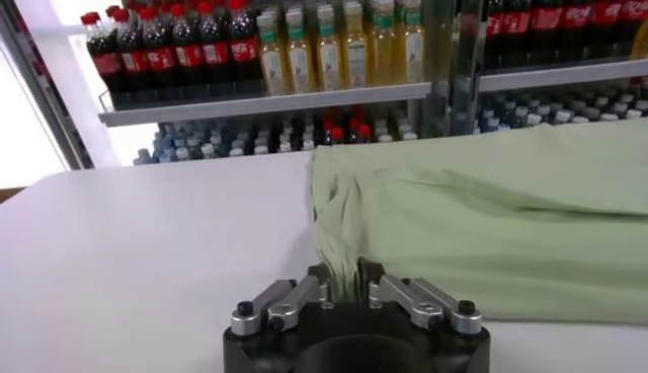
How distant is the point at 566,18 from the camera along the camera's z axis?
2.570 ft

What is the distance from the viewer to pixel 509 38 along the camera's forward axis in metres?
0.797

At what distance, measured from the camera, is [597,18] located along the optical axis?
785mm

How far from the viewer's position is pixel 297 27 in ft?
2.518

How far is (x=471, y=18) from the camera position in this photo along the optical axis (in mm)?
698

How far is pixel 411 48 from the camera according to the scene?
79.8 cm

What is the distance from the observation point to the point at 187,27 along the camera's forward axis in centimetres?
74.4

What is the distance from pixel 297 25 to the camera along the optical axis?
0.765 metres
